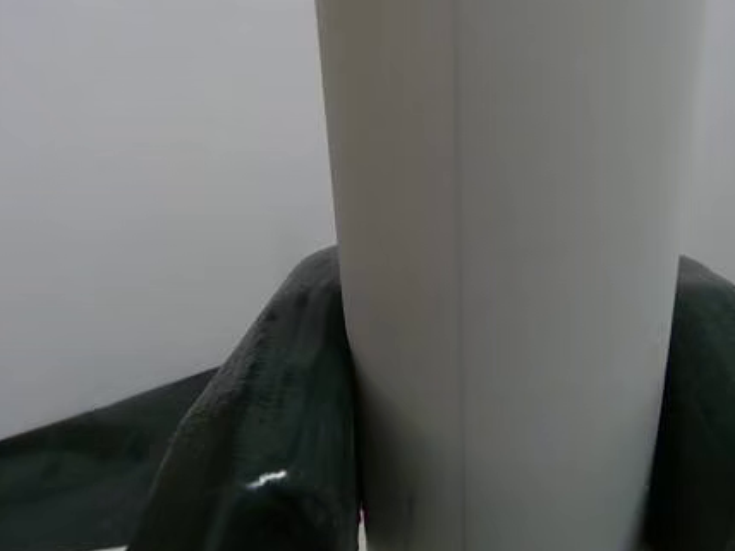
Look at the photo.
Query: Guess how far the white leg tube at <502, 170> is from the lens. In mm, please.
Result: 55 millimeters, roughly.
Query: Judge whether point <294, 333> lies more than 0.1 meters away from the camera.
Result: no
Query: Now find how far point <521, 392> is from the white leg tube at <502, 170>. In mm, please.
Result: Straight line: 19 millimeters.
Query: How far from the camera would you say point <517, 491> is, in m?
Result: 0.065 meters from the camera.
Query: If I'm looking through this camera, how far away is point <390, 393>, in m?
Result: 0.067 meters or so.
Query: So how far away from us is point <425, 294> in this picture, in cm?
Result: The camera is 6.1 centimeters from point <425, 294>.
